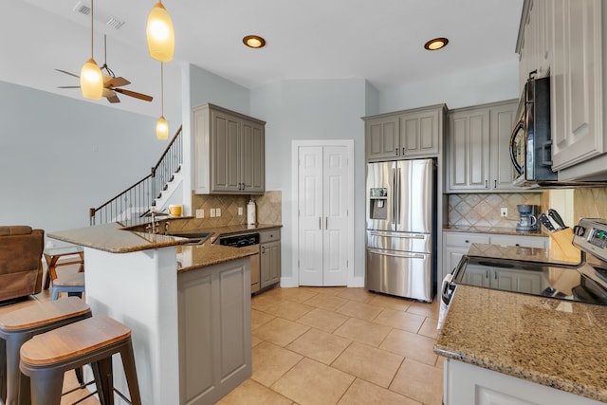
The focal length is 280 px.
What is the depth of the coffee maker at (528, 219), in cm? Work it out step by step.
Edges: (527, 204), (527, 232)
Actual size ≈ 33.1 cm
Apparent size = 232 − 204 = 28 px
Depth = focal length × actual size ÷ apparent size = 280 × 33.1 ÷ 28 = 331.0 cm
